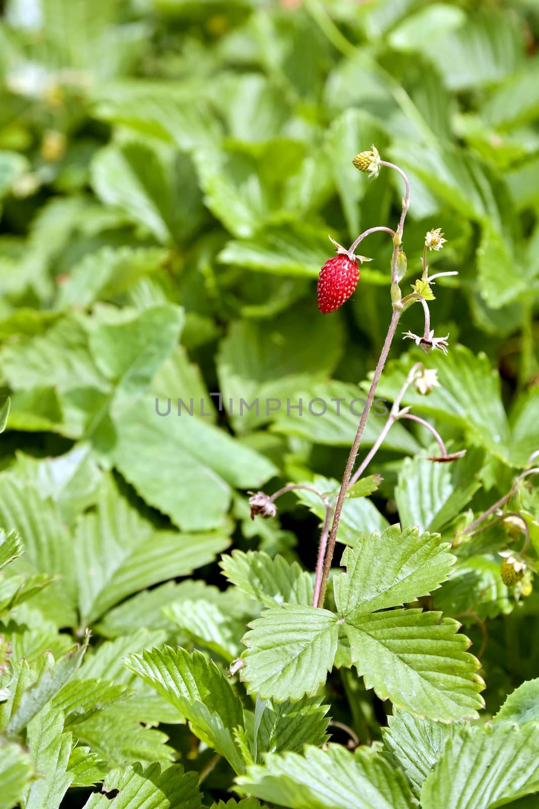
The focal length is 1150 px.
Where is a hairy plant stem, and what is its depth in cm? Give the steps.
Location: (372, 387)
Edges: (323, 603), (404, 173)
Apparent size = sqrt((404 - 323)^2 + (603 - 173)^2) = 438 px
Actual size ≈ 11.0 cm
Distance = focal length * actual size / apparent size = 1150 * 11.0 / 438 = 28.9 cm
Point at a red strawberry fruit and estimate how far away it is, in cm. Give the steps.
Location: (337, 282)
Edges: (323, 314), (348, 256)
Apparent size = sqrt((348 - 323)^2 + (314 - 256)^2) = 63 px
Actual size ≈ 1.6 cm
Distance = focal length * actual size / apparent size = 1150 * 1.6 / 63 = 29.2 cm
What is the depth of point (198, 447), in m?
0.417
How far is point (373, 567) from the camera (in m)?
0.293
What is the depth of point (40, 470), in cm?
40.8
